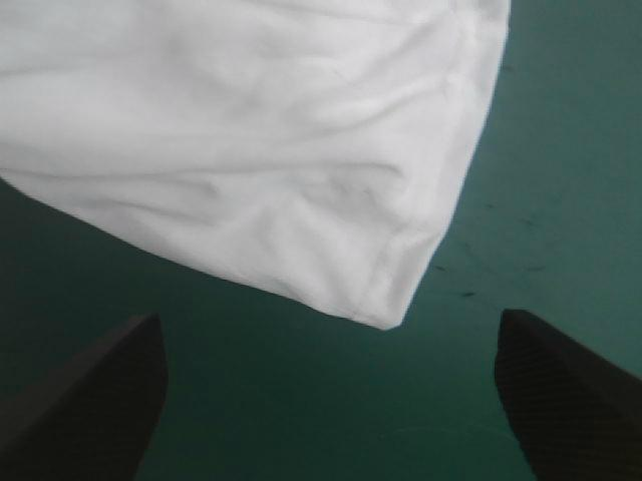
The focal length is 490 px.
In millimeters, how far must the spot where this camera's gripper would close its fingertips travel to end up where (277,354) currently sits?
109

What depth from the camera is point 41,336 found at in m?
0.210

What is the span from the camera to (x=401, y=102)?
0.192 meters

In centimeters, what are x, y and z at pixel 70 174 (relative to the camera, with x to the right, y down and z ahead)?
(-9.2, -1.6, 18.5)

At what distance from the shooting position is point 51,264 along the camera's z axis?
0.202 m

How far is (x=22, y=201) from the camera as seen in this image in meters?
0.194

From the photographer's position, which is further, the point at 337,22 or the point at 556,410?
the point at 337,22

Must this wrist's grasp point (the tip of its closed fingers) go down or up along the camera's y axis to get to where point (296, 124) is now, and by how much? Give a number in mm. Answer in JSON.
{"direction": "up", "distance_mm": 68}

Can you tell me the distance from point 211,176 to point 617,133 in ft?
0.556

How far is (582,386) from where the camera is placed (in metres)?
0.085

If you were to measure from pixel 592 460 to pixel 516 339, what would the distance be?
30 millimetres

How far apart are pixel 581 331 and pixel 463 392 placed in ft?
0.205

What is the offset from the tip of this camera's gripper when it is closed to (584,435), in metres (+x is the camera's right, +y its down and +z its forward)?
(0.044, 0.005, -0.037)

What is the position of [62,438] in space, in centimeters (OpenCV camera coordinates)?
(-4.1, 3.5, 7.9)

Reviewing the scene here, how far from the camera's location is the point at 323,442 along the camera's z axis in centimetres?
24.1

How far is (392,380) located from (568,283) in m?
0.092

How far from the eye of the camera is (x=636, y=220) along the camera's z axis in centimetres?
22.3

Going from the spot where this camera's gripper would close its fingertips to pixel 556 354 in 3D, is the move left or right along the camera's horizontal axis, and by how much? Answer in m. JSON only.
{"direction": "right", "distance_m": 0.043}

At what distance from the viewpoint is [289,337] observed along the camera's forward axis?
0.732 feet

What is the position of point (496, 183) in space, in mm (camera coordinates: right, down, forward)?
(75, -14, 212)

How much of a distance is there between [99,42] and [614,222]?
223mm

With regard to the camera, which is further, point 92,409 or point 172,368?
point 172,368

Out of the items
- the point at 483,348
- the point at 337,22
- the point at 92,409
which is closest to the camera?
the point at 92,409

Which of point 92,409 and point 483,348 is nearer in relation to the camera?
point 92,409

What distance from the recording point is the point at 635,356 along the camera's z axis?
243 mm

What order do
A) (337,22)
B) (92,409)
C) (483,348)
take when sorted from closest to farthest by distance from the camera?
(92,409) < (337,22) < (483,348)

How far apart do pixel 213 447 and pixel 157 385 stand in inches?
5.39
